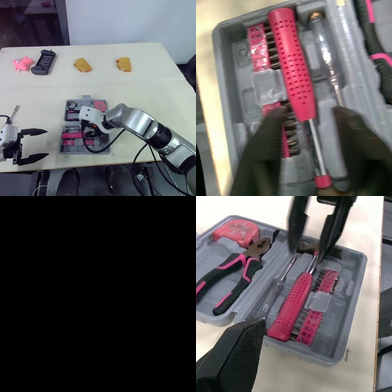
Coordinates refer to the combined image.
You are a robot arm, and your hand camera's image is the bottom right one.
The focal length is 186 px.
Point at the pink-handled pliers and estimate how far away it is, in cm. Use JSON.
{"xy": [247, 277], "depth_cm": 23.5}
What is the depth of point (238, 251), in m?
0.270
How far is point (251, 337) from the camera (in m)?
0.080
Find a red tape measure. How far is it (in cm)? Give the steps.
Pixel: (237, 230)
Opposite edges: (218, 227), (259, 237)
Size in pixels = sqrt((259 - 218)**2 + (237 - 227)**2) = 42 px
Actual size ~ 6.3 cm
Depth = focal length * actual size / size in pixels = 186 * 6.3 / 42 = 27.9 cm
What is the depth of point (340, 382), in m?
0.182
